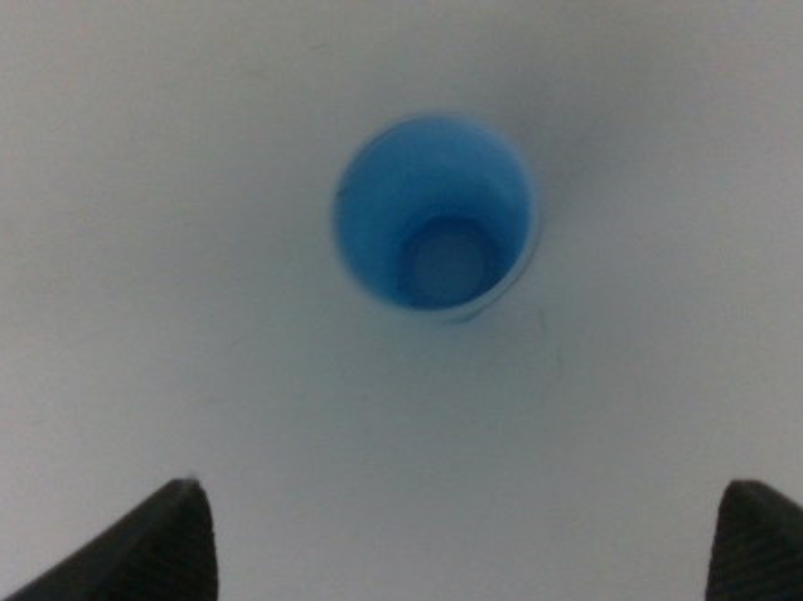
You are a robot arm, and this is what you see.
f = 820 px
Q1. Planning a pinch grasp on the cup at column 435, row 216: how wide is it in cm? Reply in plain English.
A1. It's about 6.8cm across.

